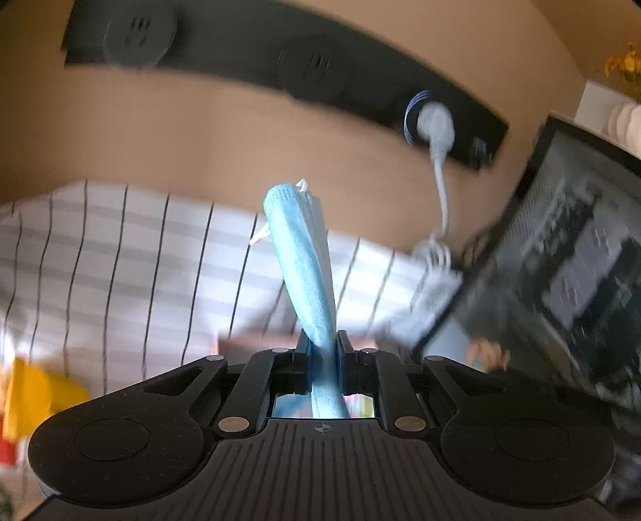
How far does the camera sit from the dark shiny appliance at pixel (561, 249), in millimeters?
approx. 249 mm

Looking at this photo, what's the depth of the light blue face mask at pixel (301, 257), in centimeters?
approx. 13.3 cm

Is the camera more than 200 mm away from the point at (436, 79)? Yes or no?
yes

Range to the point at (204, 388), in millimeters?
approx. 72 mm

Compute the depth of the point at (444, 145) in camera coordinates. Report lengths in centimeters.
approx. 25.1 cm

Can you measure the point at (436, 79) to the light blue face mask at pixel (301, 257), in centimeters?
approx. 26.4 cm

